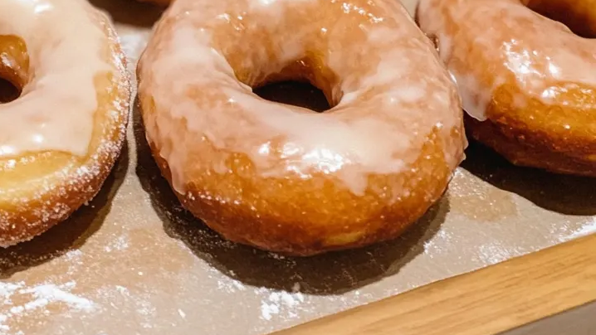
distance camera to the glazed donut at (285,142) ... 0.407 metres
